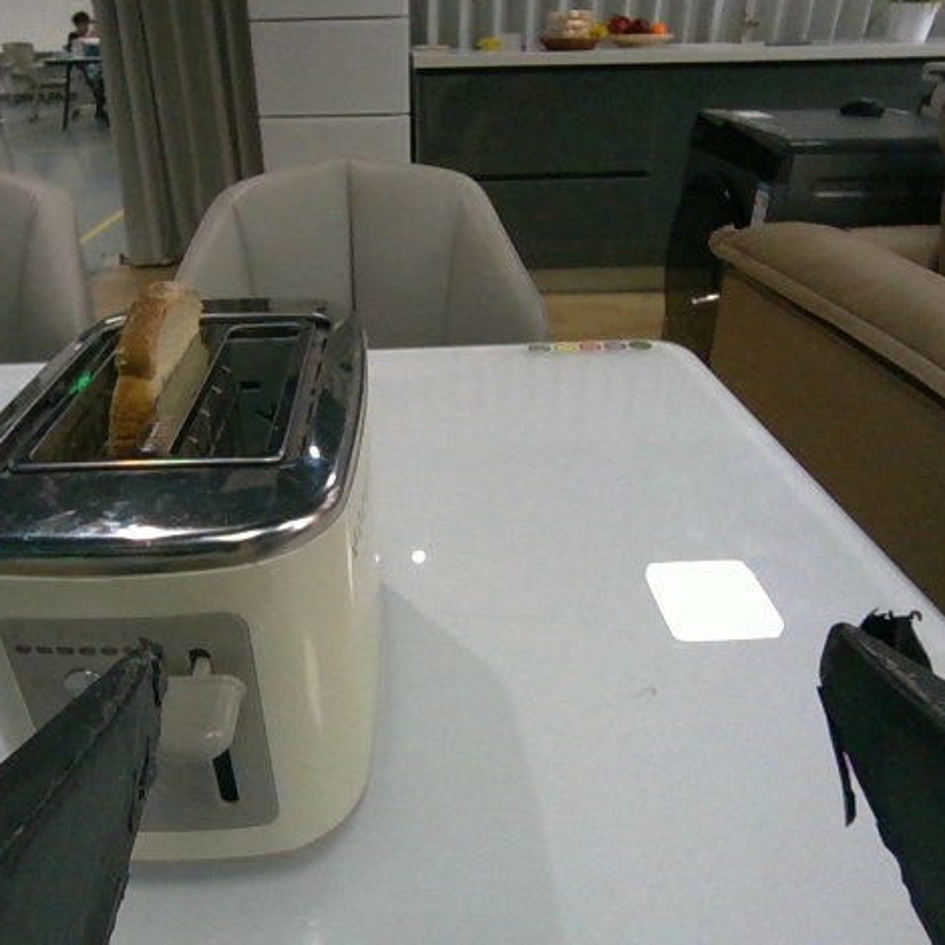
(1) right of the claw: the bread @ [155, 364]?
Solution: No.
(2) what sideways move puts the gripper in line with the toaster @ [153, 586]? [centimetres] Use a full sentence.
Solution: The side offset from the fingertips to the toaster @ [153, 586] works out to 8.5 cm to the left.
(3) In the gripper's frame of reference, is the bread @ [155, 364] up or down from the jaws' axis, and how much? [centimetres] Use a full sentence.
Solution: The gripper's vertical error to the bread @ [155, 364], expressed in its own frame, is 5.9 cm down.
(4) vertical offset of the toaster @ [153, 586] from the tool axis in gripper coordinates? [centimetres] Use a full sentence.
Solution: In the tool frame, the vertical correction needed to align with the toaster @ [153, 586] is 8.9 cm down.
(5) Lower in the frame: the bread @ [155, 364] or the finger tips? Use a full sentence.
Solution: In the frame, the finger tips appear lower than the bread @ [155, 364].
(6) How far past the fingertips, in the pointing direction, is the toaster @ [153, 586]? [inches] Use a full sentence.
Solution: The approach-axis offset between the TCP and the toaster @ [153, 586] is 4.9 in.
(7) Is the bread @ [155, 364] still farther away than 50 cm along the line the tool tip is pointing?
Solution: No.
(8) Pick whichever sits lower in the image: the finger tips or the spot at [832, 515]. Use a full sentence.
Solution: In the image, the finger tips appear lower than the spot at [832, 515].
